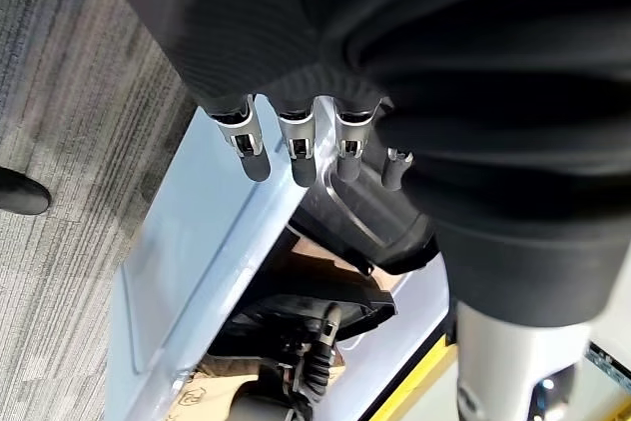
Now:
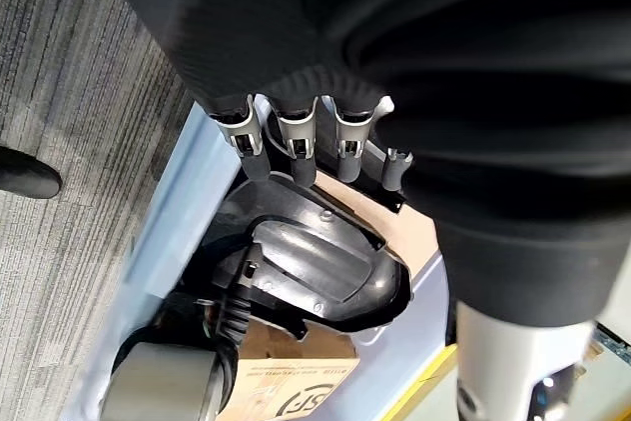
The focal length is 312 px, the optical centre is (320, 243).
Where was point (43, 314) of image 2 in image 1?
[28, 328]
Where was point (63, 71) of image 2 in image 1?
[54, 93]
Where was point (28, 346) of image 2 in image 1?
[12, 360]
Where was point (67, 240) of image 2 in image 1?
[54, 255]
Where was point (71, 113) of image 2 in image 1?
[61, 133]
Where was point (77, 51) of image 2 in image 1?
[69, 74]
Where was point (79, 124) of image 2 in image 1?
[69, 143]
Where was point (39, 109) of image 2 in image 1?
[29, 129]
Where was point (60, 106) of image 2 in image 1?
[50, 126]
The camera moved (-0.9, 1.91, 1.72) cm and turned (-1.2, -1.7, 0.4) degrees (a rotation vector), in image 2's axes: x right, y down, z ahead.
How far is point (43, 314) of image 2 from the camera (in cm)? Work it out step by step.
Same point in image 1: (28, 328)
Lens distortion: small
With the camera's turn undone = (28, 328) rotated by (1.2, 1.7, -0.4) degrees = (47, 321)
Shift in y = 321 - 314 = 7 px, too small to triangulate
Estimated depth: about 62.8 cm
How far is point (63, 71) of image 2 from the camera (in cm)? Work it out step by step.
Same point in image 1: (54, 93)
Lens distortion: small
With the camera's turn undone = (54, 93) rotated by (1.2, 1.7, -0.4) degrees = (66, 90)
Shift in y = 90 - 71 = 19 px
Pixels from centre = 90 - 243 = -153 px
Depth = (focal length * move down - pixels from centre * move ahead) / shift = (312 * 1.91 - (-153) * 1.72) / 19 = (595.92 - (-263.16)) / 19 = 859.08 / 19 = 45.2 cm
